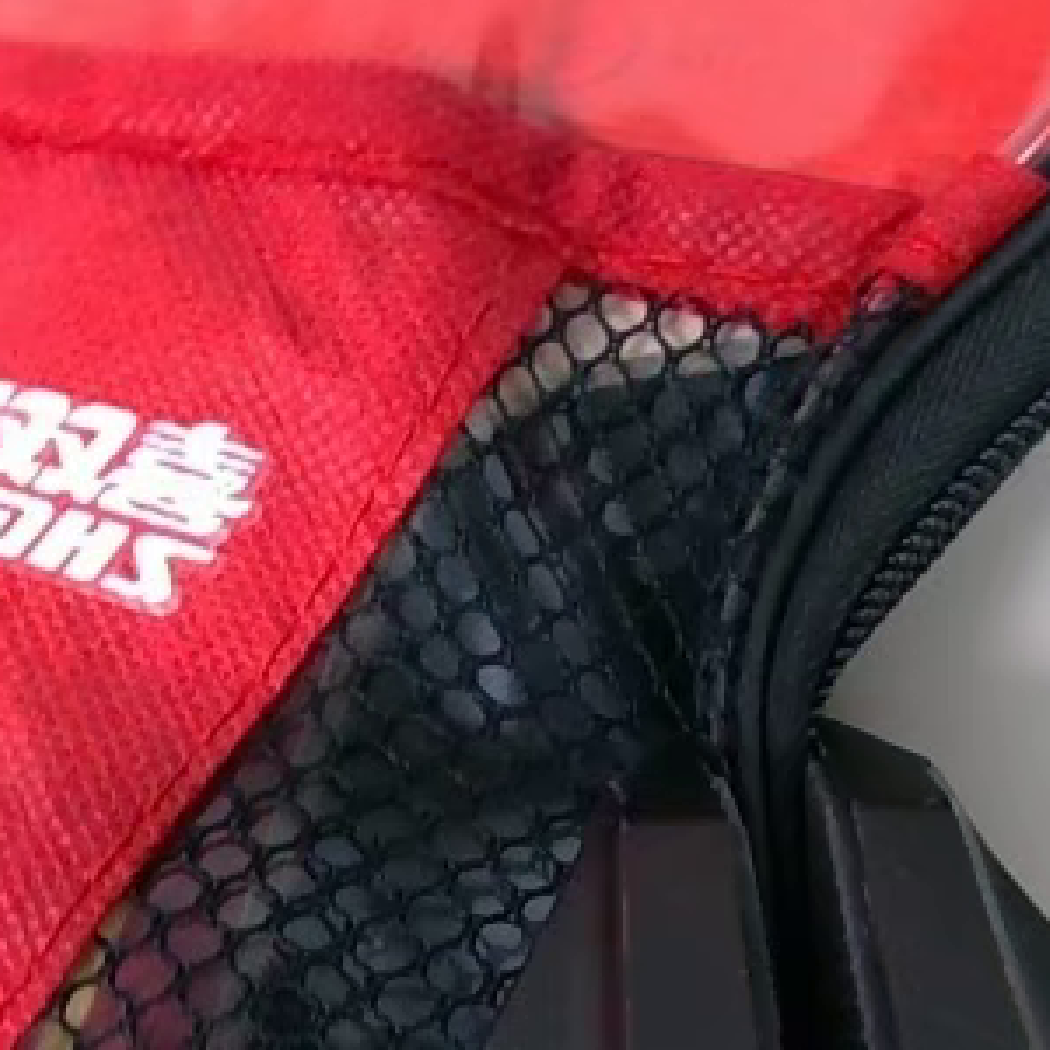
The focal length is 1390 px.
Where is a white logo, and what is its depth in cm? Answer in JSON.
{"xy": [99, 502], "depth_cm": 10.5}
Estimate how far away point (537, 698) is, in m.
0.097
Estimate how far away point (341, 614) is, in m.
0.099
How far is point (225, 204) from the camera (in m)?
0.110
